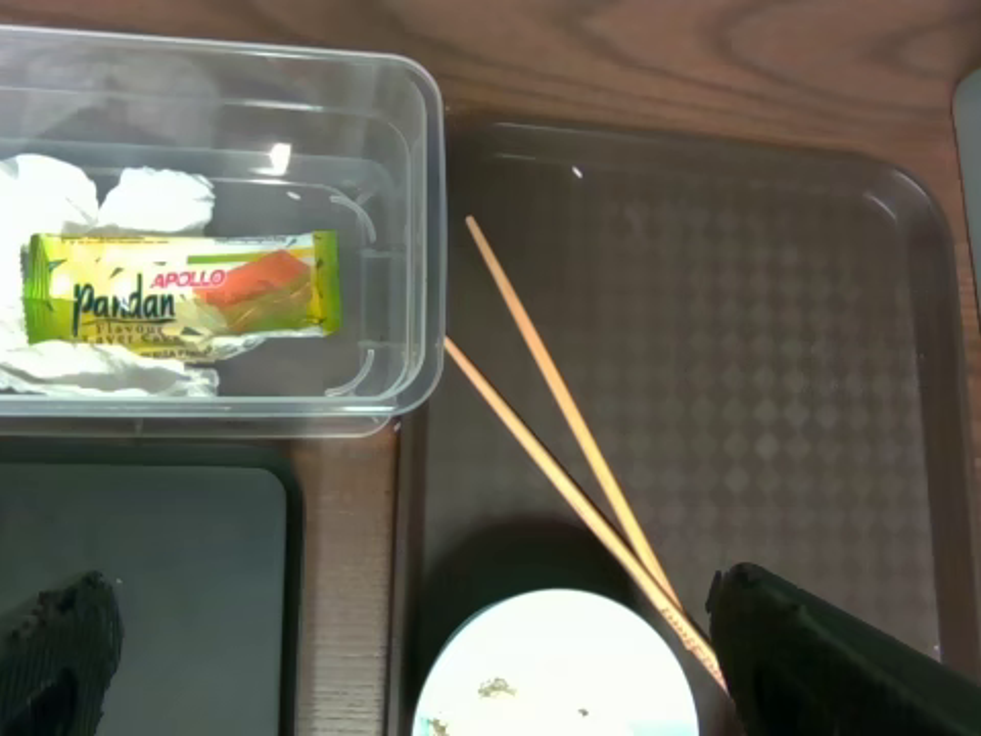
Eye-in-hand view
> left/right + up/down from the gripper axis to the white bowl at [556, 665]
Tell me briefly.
It's 6.8 cm right and 18.4 cm down.
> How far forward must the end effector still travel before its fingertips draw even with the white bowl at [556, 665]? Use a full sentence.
The white bowl at [556, 665] lies ahead of the gripper tips, along the gripper axis, by 14.2 cm.
